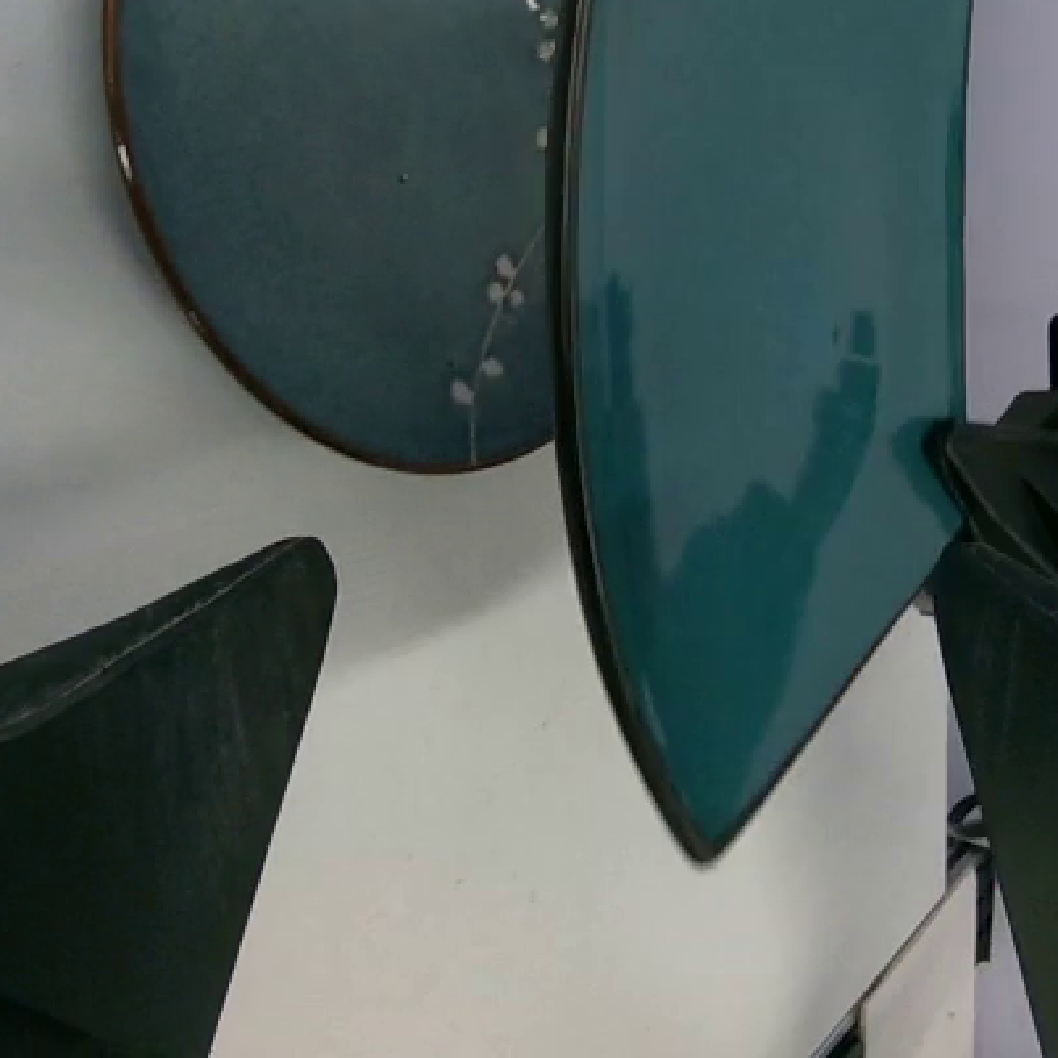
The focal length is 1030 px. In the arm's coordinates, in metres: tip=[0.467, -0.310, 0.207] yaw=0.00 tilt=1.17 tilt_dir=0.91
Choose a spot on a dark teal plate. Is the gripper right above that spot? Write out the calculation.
Dark teal plate: at (754, 190)
Going straight down, the gripper lands at: (61, 482)
Offset right in the picture ≈ 0.055 m
Offset up in the picture ≈ 0.062 m
Picture right, in the arm's axes = (cos(yaw), sin(yaw)) = (cos(0.00), sin(0.00)) = (1.000, 0.000)
Picture up, in the arm's axes = (-sin(yaw), cos(yaw)) = (0.000, 1.000)
Move = offset right × picture right + offset up × picture up = 0.055 × (1.000, 0.000) + 0.062 × (0.000, 1.000) = (0.055, 0.062) m
Goal = tip + move = (0.467, -0.310) + (0.055, 0.062) = (0.522, -0.248) m
Distance to move = √(0.055² + 0.062²) = 0.083 m
Lined up (within 0.02 m)? 0.083 ≥ 0.02, so no
